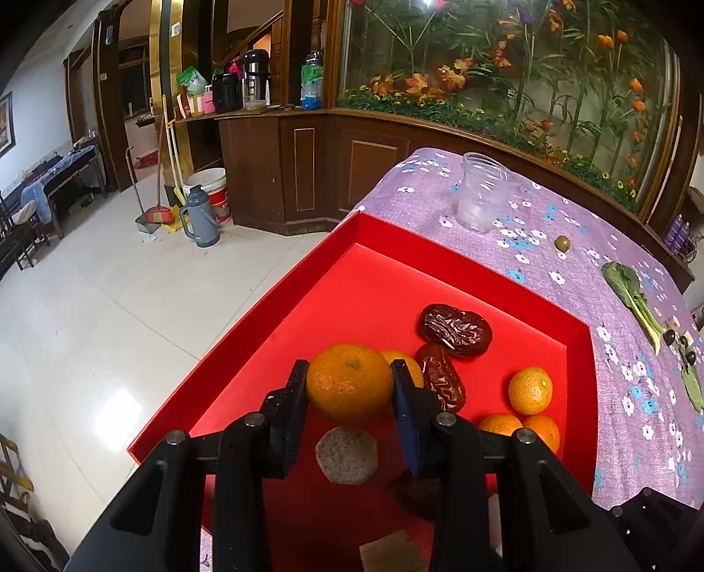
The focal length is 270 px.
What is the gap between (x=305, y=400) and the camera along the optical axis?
3.91 inches

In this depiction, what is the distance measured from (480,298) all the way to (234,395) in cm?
20.1

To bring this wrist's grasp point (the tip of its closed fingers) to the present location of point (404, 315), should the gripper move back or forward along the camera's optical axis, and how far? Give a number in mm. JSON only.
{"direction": "forward", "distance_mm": 64}

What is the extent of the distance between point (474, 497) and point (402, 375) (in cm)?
6.2

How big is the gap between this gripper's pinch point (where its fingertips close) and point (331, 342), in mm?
44

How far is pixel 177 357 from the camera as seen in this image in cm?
96.0

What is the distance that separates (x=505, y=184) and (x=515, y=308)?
162mm

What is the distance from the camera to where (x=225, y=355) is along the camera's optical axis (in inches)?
5.16

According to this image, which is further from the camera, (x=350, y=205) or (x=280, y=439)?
(x=350, y=205)

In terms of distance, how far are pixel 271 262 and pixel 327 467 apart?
4.486 ft

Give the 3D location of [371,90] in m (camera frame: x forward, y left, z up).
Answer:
(1.028, -0.097, 0.993)

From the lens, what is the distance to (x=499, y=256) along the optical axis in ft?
0.922

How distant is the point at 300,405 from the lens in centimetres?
9.3

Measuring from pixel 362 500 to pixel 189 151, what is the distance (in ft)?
6.615

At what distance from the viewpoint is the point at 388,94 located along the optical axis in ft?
3.308

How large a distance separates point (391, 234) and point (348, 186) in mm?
1274

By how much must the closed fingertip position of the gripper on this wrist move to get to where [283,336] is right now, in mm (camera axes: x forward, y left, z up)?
(38, 43, 9)

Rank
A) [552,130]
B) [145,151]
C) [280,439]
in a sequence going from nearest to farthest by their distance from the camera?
[280,439] → [552,130] → [145,151]

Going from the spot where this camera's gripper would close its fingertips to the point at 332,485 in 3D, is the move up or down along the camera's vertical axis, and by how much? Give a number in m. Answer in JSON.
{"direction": "down", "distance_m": 0.061}

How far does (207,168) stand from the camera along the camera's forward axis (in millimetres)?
1582

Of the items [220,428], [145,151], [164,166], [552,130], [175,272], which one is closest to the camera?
[220,428]

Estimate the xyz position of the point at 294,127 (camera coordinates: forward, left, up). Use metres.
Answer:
(1.116, 0.276, 0.824)

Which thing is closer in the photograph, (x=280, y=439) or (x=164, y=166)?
(x=280, y=439)

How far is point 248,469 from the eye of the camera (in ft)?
0.183

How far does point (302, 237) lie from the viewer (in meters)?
1.544

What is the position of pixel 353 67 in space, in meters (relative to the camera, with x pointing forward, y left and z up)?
(0.972, -0.014, 1.125)
